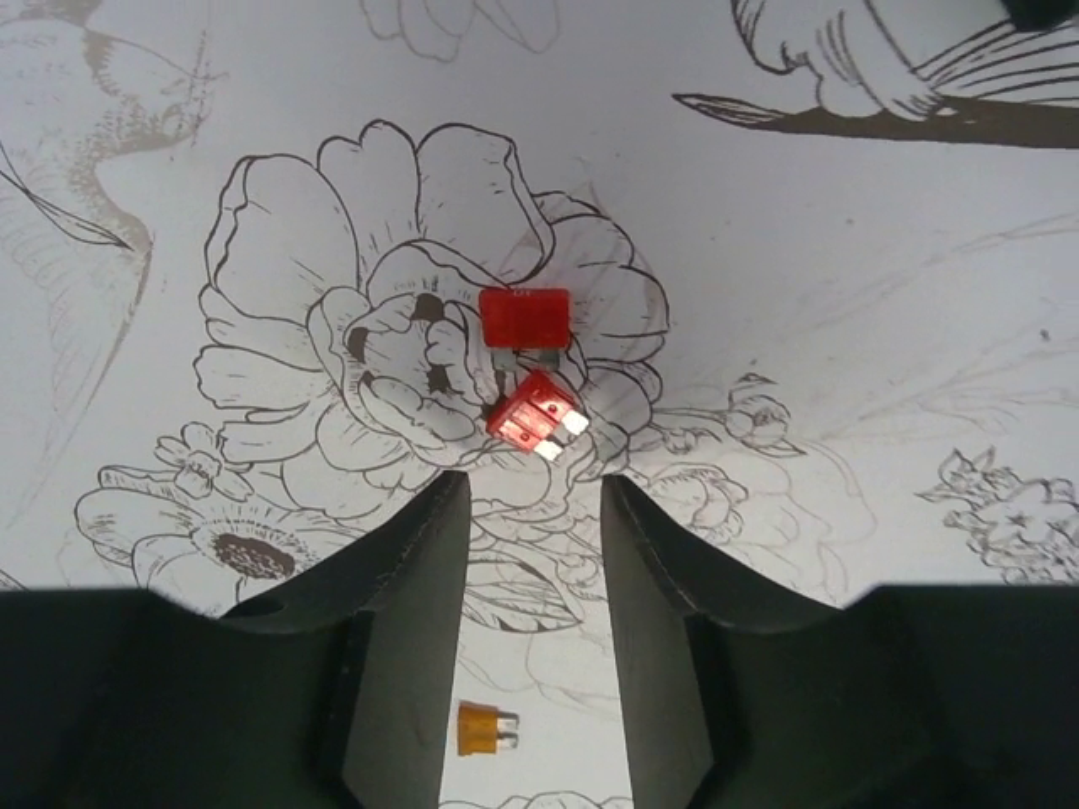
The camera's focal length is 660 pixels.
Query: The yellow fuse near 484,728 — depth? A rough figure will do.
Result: 21 cm
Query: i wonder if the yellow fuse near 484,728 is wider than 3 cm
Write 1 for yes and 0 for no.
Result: 0
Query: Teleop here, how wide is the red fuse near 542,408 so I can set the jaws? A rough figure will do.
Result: 2 cm
